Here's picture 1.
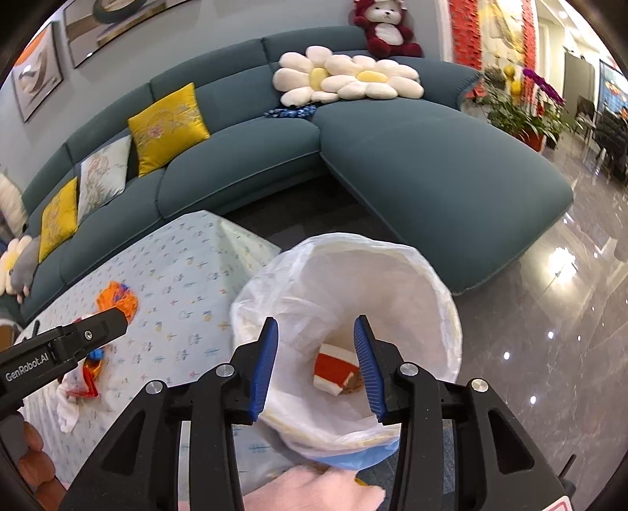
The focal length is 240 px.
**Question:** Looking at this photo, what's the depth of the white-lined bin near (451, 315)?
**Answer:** approx. 0.235m

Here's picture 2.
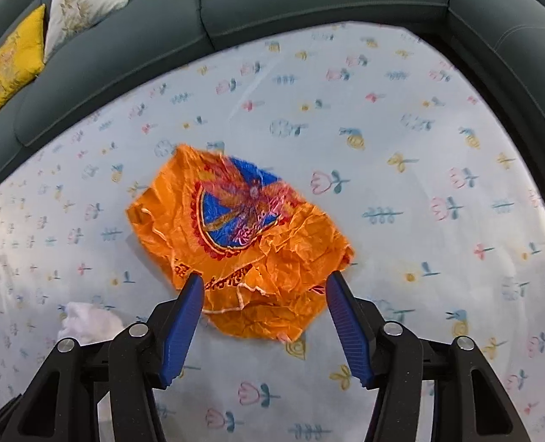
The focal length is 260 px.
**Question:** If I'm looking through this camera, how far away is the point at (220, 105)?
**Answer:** approx. 0.201m

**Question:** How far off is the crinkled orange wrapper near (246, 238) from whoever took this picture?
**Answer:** approx. 0.139m

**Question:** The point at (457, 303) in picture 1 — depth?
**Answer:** approx. 0.711m

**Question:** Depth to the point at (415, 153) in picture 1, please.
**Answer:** approx. 0.566m

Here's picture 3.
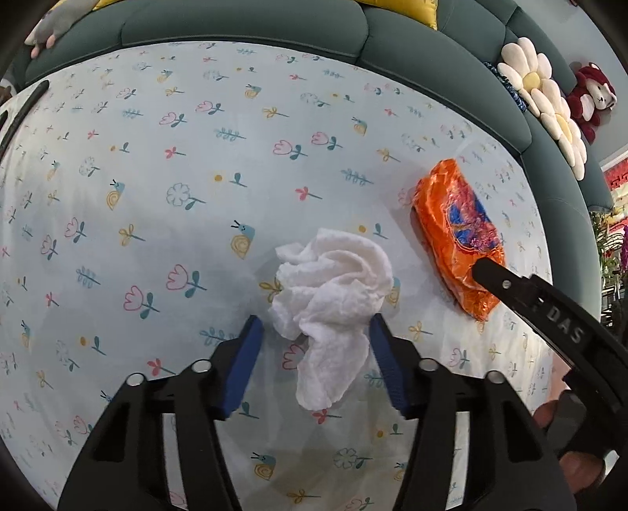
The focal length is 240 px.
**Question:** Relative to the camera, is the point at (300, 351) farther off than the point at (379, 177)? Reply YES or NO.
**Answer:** NO

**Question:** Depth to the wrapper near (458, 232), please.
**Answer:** approx. 0.173m

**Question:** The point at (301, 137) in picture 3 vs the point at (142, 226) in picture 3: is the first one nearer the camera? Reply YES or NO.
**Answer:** NO

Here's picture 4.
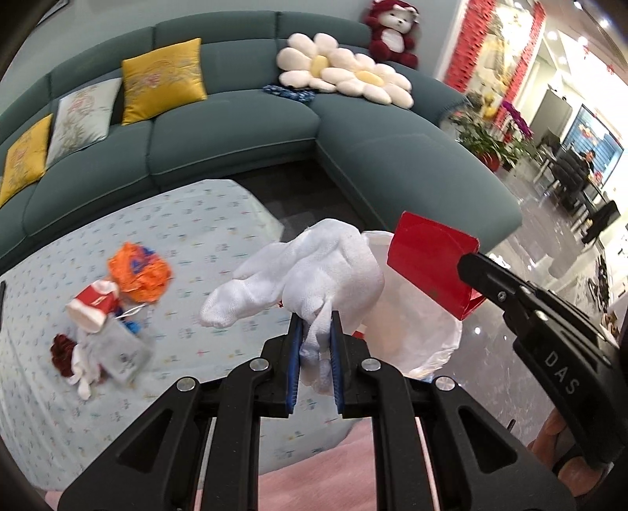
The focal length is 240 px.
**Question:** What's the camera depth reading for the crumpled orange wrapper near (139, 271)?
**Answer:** approx. 0.335m

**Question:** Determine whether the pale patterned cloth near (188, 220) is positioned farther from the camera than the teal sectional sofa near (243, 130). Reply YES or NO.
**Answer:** NO

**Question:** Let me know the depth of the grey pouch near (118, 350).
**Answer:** approx. 0.235m

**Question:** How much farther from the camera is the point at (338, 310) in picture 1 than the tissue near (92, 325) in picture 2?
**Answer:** 0.291m

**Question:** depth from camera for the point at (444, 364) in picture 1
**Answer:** approx. 0.206m

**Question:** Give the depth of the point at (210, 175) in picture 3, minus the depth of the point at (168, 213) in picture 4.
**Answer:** -0.288m

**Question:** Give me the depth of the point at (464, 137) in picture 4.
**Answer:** approx. 1.346m

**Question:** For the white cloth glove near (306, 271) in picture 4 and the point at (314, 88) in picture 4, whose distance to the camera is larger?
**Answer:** the point at (314, 88) in picture 4

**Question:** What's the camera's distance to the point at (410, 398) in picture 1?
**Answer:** approx. 0.066m

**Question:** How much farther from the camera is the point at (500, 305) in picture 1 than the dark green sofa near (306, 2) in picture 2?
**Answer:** 0.232m

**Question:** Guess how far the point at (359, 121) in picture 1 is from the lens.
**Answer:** approx. 0.767m

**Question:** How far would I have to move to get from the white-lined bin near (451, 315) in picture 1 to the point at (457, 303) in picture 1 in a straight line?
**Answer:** approx. 0.581m

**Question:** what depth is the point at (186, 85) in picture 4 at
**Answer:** approx. 0.779m

